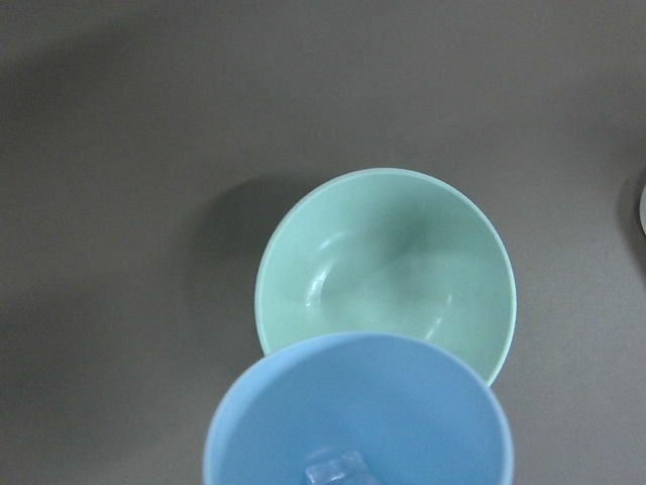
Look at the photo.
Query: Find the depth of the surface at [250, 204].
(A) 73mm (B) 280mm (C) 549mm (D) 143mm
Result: (B)
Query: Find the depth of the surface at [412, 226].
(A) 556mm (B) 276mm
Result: (B)
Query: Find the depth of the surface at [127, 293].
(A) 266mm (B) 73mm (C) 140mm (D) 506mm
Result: (A)
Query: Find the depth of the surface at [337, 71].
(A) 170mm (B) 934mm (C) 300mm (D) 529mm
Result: (C)
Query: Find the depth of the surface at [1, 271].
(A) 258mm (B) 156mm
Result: (A)
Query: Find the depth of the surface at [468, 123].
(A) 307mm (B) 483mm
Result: (A)
